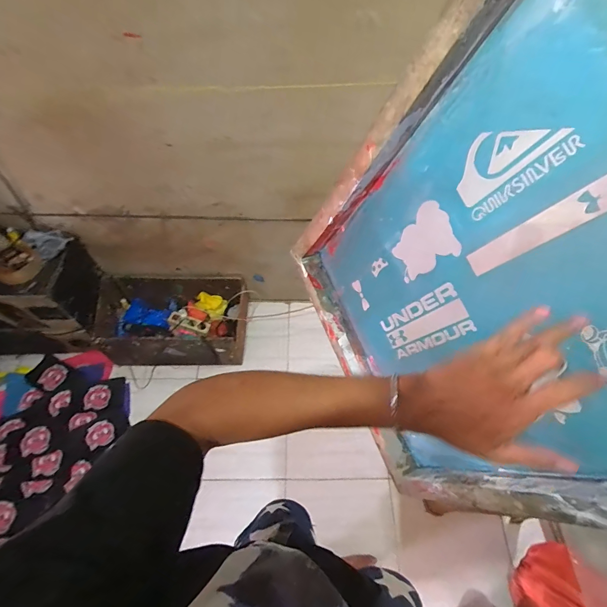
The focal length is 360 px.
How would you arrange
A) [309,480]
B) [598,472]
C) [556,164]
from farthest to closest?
[309,480] > [598,472] > [556,164]

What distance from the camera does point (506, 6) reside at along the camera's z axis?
0.942 ft

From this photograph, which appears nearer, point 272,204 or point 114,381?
point 272,204

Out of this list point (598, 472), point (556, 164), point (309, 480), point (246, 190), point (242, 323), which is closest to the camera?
point (556, 164)

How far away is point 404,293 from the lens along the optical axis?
0.50m

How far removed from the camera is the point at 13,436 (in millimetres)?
1300

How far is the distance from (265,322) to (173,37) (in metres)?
1.04

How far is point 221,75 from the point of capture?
88.9cm

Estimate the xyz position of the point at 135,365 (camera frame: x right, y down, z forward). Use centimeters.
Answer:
(-66.5, 24.5, 141.2)

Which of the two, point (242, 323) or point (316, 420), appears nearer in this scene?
point (316, 420)

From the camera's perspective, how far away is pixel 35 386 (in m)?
1.34

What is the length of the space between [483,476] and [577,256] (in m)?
0.29

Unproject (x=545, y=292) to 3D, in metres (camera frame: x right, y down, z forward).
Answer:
(0.229, -0.010, 0.339)

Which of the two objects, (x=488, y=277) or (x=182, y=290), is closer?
(x=488, y=277)

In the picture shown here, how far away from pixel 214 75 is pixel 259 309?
924 millimetres

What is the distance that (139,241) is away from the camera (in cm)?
131.5

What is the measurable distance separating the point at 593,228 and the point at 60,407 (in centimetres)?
164.0

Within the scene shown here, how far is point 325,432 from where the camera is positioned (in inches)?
51.84

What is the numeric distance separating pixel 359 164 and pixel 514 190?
0.18 meters

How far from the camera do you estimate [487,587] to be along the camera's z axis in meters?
1.14

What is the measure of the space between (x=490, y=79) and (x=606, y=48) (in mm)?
85

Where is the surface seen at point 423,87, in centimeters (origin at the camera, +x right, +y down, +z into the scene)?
(11.3, -20.4, 33.8)

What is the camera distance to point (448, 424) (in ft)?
1.06
